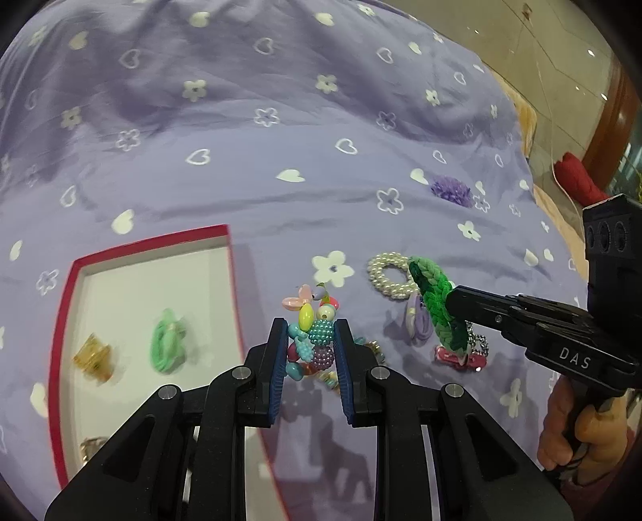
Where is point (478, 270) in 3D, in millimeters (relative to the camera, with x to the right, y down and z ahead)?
(231, 10, 282)

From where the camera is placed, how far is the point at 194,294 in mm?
220

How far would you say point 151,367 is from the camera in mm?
170

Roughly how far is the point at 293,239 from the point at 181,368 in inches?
6.87

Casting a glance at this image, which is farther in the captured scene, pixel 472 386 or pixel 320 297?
pixel 472 386

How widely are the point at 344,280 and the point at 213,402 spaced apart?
19.9 centimetres

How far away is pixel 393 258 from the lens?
0.867 feet

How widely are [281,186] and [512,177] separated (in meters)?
0.681

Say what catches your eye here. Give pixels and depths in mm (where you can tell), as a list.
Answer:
- mint hair tie [168,345]
- red-rimmed white box [148,245]: 228 mm
- band [435,299]
- pink clip [460,359]
- colourful bead bracelet [313,329]
- amber clip [93,358]

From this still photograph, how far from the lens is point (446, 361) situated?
0.199 metres

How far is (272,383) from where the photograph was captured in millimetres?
76

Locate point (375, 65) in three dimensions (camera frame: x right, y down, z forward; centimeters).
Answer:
(13.1, -39.3, 36.2)

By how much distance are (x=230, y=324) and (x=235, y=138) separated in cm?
29.3

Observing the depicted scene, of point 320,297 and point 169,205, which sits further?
point 169,205

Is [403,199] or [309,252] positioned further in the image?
[403,199]

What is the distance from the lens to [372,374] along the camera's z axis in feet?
0.252

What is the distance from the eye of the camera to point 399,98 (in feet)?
1.322

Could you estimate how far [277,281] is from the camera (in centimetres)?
24.0
